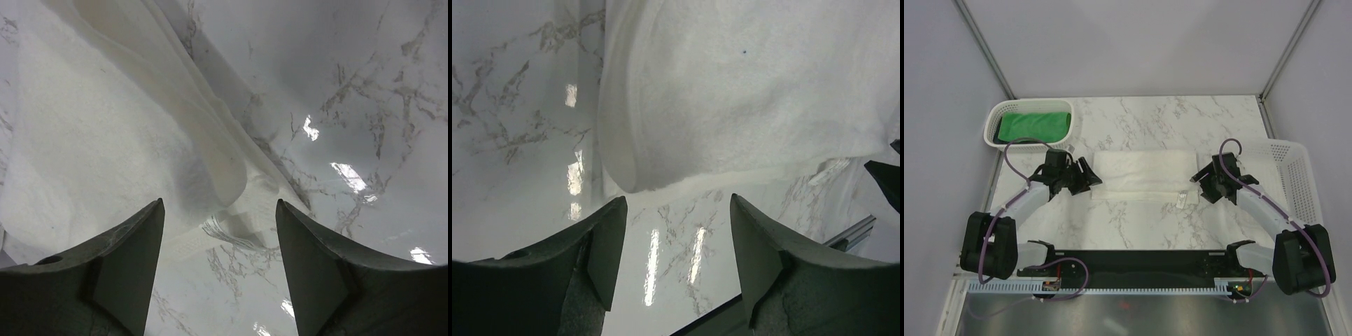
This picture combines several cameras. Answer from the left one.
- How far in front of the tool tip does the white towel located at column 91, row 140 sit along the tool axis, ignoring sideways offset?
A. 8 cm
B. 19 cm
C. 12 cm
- A
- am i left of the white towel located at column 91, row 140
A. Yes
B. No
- B
